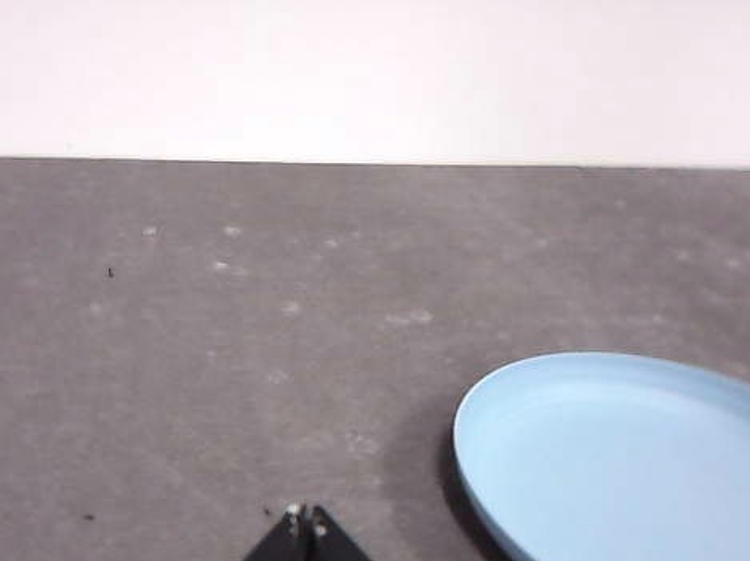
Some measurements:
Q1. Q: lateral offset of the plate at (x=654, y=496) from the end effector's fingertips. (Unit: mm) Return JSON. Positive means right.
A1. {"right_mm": 160}

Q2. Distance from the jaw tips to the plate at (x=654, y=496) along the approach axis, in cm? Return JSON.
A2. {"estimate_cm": 18.2}

